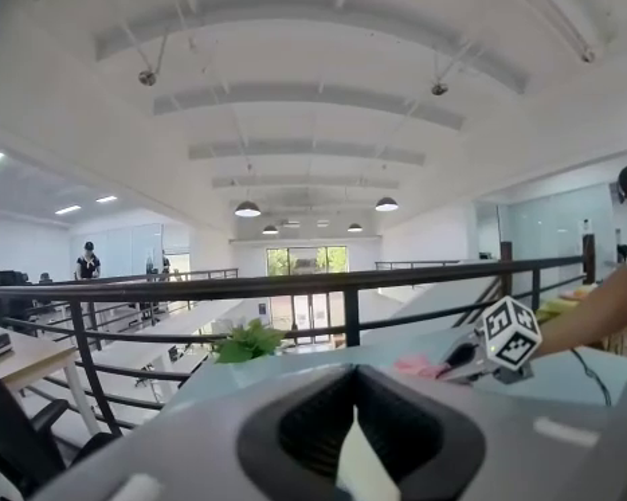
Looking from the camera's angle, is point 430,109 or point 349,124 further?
point 349,124

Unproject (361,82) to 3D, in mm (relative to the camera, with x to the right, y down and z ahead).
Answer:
(653, -2694, 2702)

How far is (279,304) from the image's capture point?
7380mm

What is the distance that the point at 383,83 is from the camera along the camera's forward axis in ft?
8.704

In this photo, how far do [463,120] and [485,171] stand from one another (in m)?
1.207

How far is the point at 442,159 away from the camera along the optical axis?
12.647ft

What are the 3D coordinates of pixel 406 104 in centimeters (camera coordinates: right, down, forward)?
(154.3, -268.8, 300.9)

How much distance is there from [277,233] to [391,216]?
11.777ft

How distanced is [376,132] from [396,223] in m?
2.847

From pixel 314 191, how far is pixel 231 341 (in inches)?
233.87

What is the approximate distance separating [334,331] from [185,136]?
4922mm

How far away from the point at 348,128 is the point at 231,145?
102.08 inches

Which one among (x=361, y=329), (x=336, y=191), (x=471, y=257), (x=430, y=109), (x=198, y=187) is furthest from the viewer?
(x=336, y=191)

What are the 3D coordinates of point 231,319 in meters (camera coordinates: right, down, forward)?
(-3.088, 2.474, 7.221)

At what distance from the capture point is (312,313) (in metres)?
7.144

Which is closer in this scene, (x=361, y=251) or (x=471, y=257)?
(x=471, y=257)

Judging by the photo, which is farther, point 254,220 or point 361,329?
point 254,220

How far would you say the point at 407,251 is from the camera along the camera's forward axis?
5214 mm

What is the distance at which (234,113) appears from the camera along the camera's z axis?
3376mm

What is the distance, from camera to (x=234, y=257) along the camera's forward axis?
6393 mm

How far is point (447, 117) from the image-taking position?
300.3cm

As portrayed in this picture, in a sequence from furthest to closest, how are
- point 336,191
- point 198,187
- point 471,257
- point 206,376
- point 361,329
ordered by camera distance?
point 336,191 > point 198,187 > point 471,257 > point 361,329 > point 206,376

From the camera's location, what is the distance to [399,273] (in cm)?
81.0
